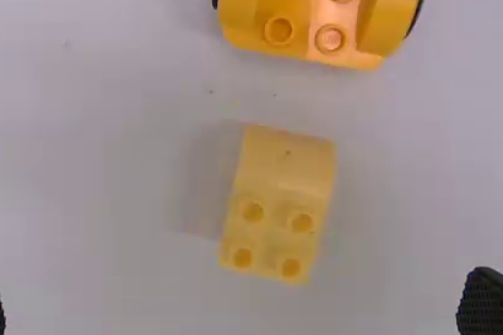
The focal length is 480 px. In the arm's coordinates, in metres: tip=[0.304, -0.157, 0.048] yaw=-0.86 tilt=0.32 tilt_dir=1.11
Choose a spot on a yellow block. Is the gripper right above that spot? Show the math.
Yellow block: at (280, 204)
Going straight down, the gripper lands at: (254, 204)
Gap right in the picture ~ 0.007 m
Gap up in the picture ~ -0.001 m
Picture right, in the arm's axes = (cos(yaw), sin(yaw)) = (cos(-0.86), sin(-0.86)) = (0.652, -0.758)
Picture up, in the arm's axes = (-sin(yaw), cos(yaw)) = (0.758, 0.652)
Move = gap right * picture right + gap up * picture up = 0.007 * (0.652, -0.758) + (-0.001) * (0.758, 0.652) = (0.004, -0.006) m
New position = tip + move = (0.304, -0.157) + (0.004, -0.006) = (0.308, -0.163) m
Distance to move = sqrt(0.004**2 + (-0.006)**2) = 0.007 m
Lined up (within 0.02 m)? 0.007 < 0.02, so yes
